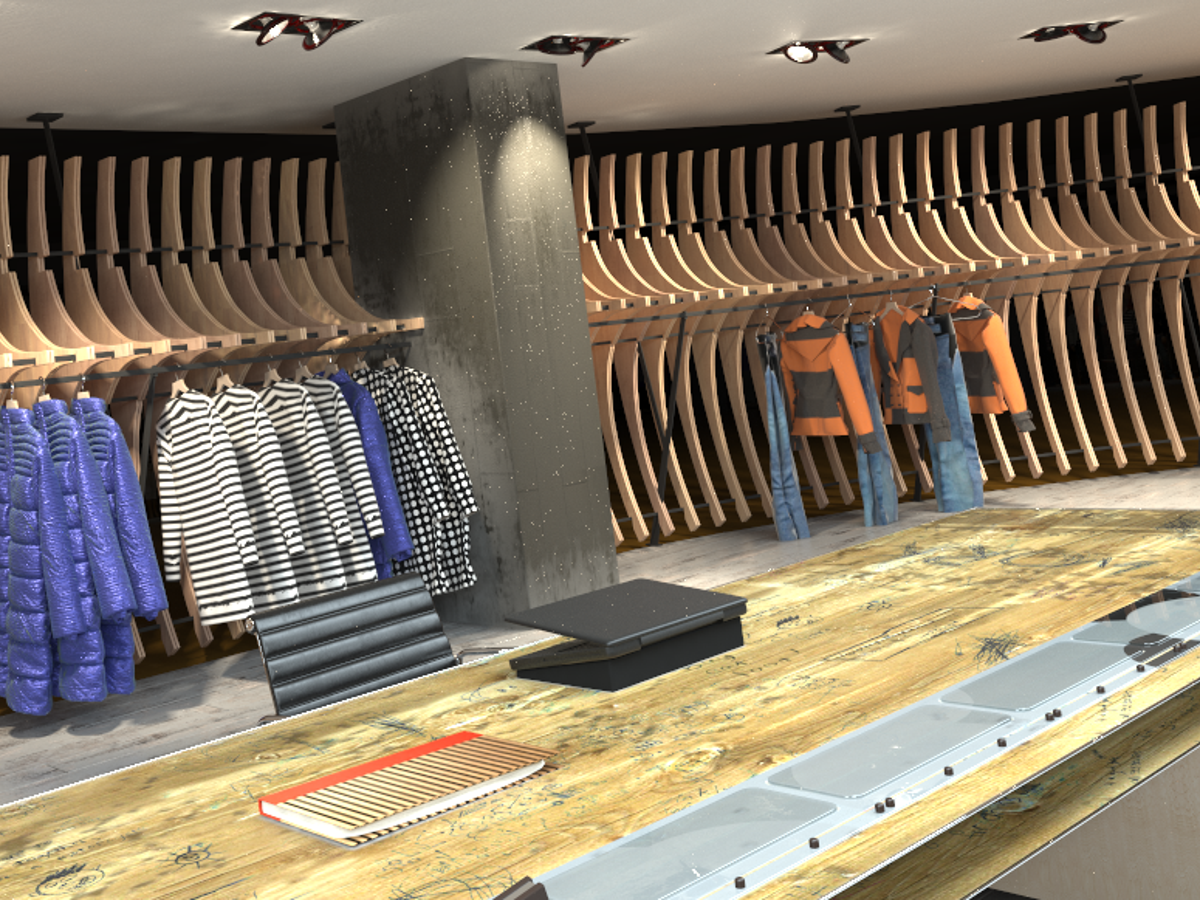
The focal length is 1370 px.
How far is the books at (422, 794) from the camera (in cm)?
185.9
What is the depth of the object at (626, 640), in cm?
246.4
